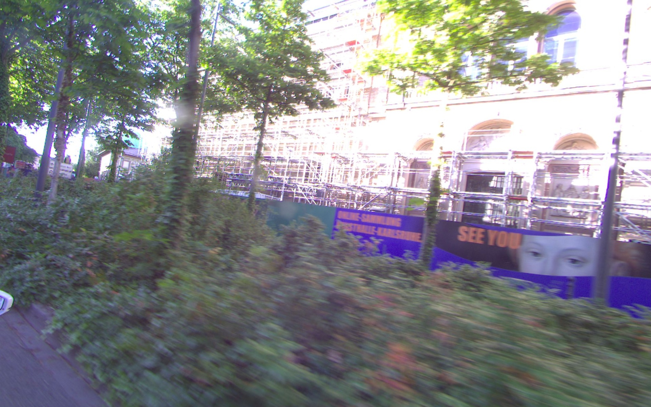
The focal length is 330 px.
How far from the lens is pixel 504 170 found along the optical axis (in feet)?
60.7

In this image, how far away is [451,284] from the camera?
19.6 ft

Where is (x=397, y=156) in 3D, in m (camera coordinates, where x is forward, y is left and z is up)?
(19.84, -4.21, 3.18)

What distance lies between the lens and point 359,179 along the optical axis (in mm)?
20449

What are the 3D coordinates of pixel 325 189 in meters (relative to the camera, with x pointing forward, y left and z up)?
(21.84, 0.12, 1.46)

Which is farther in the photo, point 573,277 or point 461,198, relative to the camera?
point 461,198

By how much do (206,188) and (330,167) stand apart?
46.6ft

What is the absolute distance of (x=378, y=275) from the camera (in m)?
6.71

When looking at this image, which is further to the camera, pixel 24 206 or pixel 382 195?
pixel 382 195

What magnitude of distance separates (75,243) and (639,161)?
64.0ft

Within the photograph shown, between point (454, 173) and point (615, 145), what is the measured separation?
470 inches

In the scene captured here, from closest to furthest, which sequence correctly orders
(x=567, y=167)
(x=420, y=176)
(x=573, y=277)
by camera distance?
(x=573, y=277)
(x=567, y=167)
(x=420, y=176)

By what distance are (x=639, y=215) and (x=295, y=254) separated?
48.8ft

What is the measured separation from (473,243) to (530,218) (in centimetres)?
879

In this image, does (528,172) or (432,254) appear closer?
(432,254)

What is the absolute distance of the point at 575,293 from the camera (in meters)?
6.84

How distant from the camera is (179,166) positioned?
12.5 ft

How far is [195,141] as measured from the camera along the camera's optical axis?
3908mm

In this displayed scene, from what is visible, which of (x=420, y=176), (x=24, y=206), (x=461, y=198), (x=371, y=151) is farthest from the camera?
(x=371, y=151)

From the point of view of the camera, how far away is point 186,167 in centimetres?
381

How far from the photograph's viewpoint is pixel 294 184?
25.3 m

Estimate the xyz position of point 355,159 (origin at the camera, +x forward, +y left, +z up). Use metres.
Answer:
(20.59, -1.78, 3.13)

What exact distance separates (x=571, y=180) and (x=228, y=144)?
2906cm
